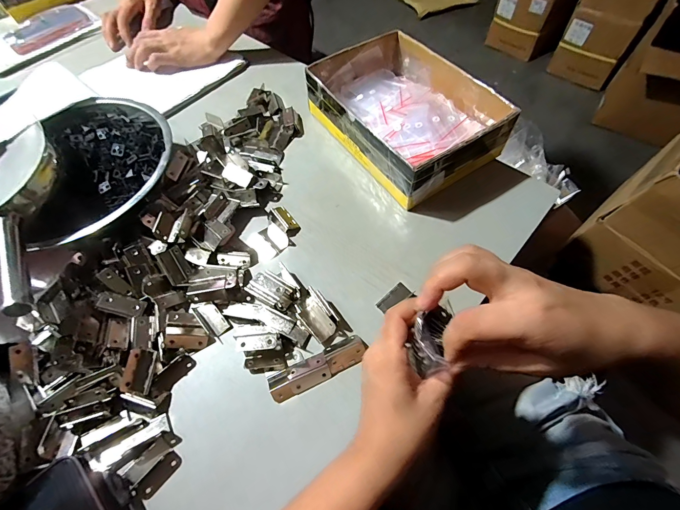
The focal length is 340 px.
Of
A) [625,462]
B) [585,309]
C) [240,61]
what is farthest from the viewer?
[240,61]

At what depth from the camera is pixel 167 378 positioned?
0.340 m

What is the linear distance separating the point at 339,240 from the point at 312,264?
0.047m

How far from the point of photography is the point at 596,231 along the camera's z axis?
1.867 ft

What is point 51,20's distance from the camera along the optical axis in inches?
26.75

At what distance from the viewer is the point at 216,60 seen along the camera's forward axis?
1.978ft

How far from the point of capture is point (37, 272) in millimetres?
381

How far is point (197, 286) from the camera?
36.8 centimetres

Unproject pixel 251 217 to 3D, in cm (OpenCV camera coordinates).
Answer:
(-11.8, -5.0, 44.6)

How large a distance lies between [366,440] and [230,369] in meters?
0.162

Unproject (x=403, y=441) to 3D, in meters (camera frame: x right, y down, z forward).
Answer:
(0.047, 0.136, 0.245)

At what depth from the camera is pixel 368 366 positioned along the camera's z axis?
272 millimetres

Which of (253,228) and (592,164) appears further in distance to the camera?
(592,164)

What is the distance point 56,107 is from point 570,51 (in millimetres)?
2107

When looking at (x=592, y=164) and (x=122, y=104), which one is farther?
(x=592, y=164)

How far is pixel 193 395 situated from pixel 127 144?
0.312m

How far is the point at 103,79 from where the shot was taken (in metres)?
0.592

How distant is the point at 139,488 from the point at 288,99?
546mm

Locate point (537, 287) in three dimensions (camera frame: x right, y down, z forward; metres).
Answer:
(0.126, 0.021, 0.214)

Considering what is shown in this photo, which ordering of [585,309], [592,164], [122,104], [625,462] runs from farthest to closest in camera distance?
[592,164] > [122,104] > [625,462] > [585,309]

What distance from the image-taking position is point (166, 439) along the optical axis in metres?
0.313

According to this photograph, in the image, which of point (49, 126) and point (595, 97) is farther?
point (595, 97)

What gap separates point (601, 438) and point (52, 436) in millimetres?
615
